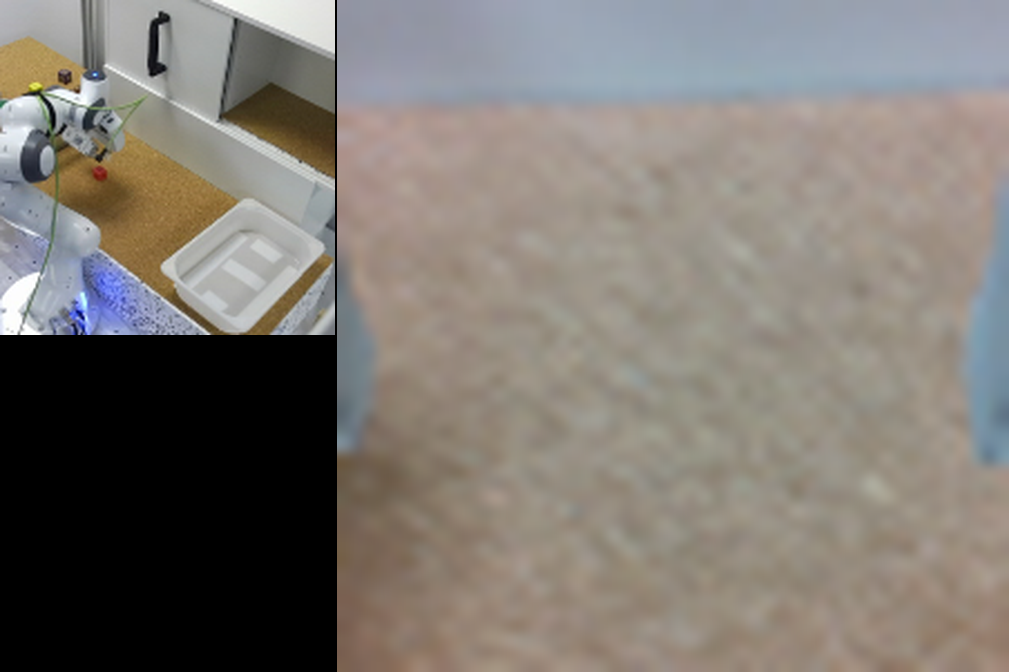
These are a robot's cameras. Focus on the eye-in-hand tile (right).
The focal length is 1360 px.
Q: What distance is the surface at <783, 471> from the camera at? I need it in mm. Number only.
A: 327
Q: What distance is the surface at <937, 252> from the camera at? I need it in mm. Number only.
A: 377
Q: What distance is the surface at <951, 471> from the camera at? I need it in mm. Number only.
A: 322
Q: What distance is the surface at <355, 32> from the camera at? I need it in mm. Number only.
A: 443
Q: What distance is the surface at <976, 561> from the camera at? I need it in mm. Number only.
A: 303
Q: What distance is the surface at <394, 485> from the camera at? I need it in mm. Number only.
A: 337
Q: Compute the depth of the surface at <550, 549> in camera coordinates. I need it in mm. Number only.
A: 318
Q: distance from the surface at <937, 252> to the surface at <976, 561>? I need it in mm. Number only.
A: 105
